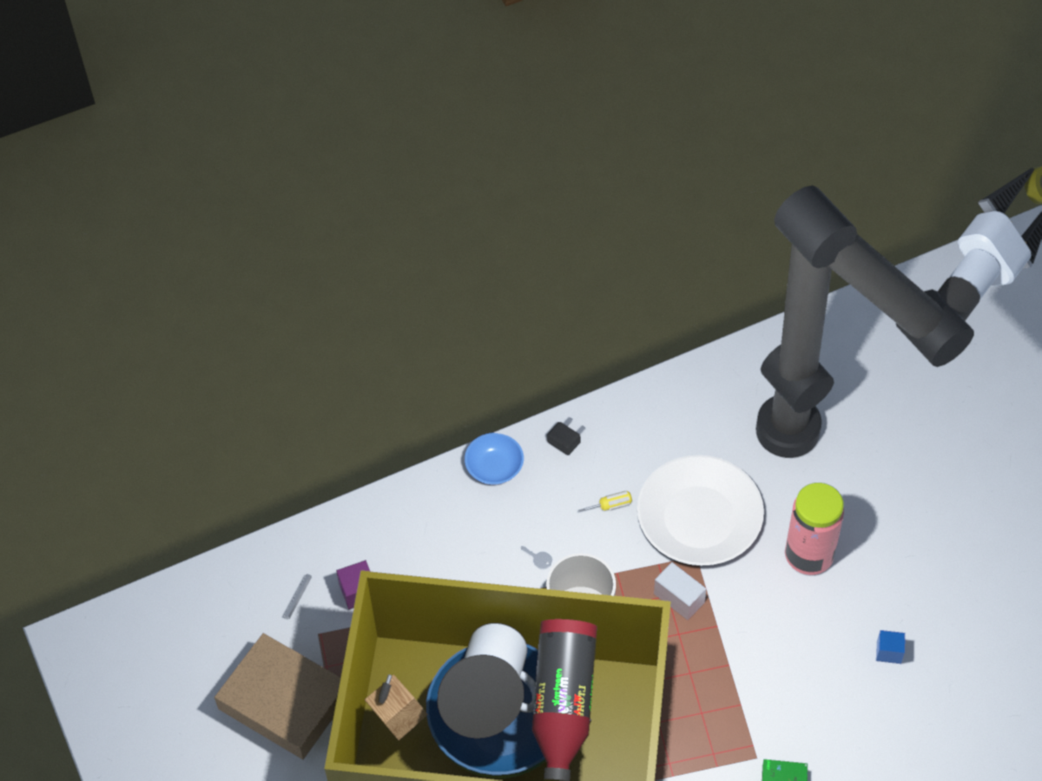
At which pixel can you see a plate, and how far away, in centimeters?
(700, 509), 275.7 centimeters

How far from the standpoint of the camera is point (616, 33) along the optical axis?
163.43 inches

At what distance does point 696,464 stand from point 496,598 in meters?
0.395

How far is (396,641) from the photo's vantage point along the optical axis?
2.662 meters

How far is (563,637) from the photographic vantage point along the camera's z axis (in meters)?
2.438

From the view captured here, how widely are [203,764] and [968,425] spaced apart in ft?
3.669

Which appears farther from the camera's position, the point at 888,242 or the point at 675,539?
the point at 888,242

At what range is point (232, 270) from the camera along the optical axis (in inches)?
151.65

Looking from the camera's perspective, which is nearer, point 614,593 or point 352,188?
point 614,593

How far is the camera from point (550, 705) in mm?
2418

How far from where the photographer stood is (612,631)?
2.568 meters

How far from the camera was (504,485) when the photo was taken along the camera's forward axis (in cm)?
278.8

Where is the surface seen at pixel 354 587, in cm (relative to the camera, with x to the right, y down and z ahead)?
(-21.4, 25.4, 266.3)

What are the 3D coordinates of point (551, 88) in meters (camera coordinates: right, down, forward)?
(0.061, -0.597, 4.077)

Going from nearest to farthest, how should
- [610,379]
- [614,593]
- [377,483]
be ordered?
[614,593] → [377,483] → [610,379]

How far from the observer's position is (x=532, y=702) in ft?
8.282

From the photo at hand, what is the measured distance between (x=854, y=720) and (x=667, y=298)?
1347 mm

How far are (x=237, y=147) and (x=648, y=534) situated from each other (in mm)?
1622

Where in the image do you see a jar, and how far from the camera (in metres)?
(814, 528), 2.602 metres
